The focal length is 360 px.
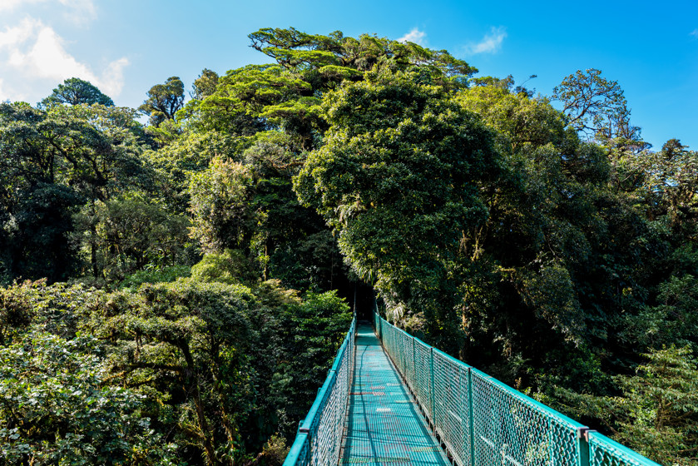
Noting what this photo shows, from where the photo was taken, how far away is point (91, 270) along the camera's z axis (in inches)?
779

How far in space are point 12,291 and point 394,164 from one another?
8176 mm

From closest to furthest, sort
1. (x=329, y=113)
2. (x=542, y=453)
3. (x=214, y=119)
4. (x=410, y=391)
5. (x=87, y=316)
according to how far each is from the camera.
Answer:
(x=542, y=453), (x=410, y=391), (x=87, y=316), (x=329, y=113), (x=214, y=119)

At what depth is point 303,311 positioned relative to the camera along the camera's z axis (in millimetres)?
14211

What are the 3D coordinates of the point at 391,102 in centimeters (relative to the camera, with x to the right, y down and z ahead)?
(124, -381, 1054)

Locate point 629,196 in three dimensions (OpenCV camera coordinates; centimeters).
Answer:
(1044, -135, 1342)

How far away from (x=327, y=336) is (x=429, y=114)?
8940mm

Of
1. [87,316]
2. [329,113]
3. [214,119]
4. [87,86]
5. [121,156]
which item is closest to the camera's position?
[87,316]

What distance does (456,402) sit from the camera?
12.5 feet

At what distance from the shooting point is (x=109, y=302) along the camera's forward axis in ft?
27.3

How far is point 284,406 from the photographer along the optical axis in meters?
12.3

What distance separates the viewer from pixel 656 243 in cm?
1321

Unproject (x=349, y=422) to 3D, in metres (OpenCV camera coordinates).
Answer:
(0.01, 2.55, 4.86)

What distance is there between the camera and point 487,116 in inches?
488

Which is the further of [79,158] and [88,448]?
[79,158]

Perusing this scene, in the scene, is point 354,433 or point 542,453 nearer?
point 542,453

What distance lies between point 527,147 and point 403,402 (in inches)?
379

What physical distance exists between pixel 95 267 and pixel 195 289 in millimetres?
11747

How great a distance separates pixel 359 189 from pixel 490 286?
18.9 feet

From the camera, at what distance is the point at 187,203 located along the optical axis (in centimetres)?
2036

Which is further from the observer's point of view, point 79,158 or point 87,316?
point 79,158

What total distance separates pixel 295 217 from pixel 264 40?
15.7 m

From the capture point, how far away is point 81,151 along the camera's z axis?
17.7 metres
